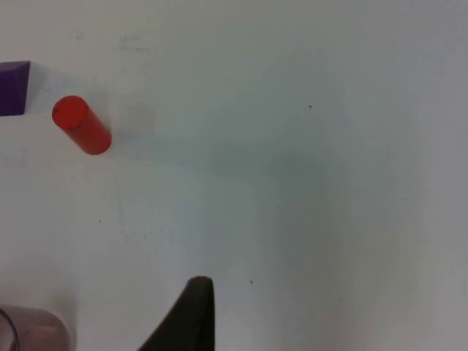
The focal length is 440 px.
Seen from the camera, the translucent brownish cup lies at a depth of 30 cm.
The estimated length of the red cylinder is 6 cm.
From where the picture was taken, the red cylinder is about 36 cm away.
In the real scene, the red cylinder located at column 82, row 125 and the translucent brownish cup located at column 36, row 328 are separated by 16 cm, point to point.
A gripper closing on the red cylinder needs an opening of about 3 cm.
